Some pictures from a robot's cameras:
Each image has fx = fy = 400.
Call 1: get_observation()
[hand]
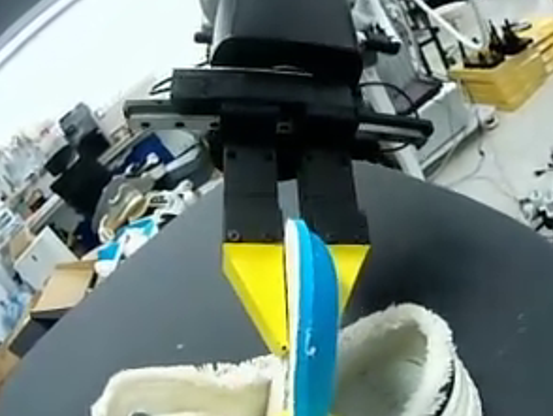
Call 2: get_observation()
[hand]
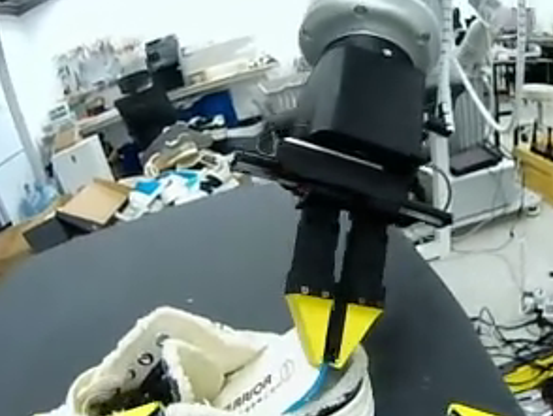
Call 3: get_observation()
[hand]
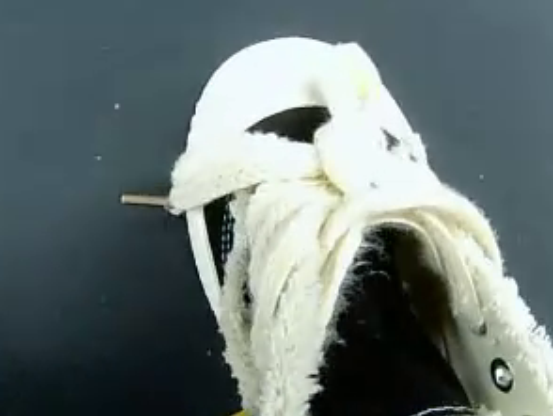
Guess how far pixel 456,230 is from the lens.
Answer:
90 mm.
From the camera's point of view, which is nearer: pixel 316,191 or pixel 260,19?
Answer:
Pixel 316,191.
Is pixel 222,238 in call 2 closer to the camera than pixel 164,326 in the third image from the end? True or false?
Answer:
False.
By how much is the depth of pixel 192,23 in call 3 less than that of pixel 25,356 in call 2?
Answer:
206 mm.
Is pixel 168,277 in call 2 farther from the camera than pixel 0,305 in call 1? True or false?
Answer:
False.
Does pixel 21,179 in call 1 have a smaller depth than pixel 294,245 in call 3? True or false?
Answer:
False.
